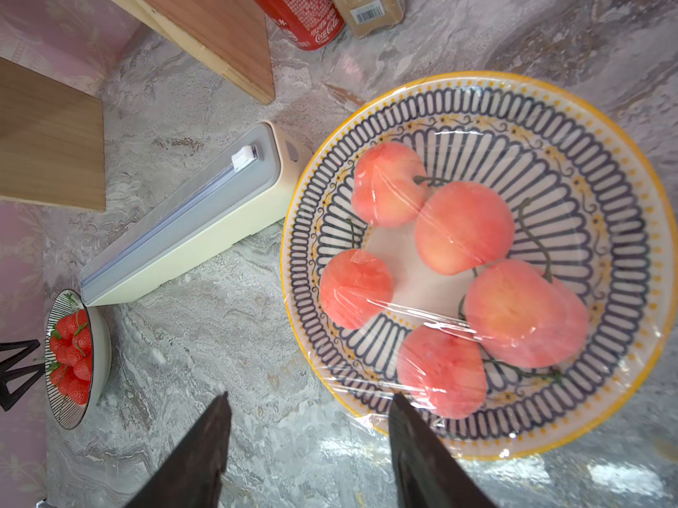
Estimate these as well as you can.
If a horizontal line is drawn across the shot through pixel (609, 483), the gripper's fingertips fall above it.
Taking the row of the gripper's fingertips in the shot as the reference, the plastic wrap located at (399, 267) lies above it.
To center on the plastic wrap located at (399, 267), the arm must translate right.
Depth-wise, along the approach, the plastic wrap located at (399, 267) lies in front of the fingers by 12.0 cm.
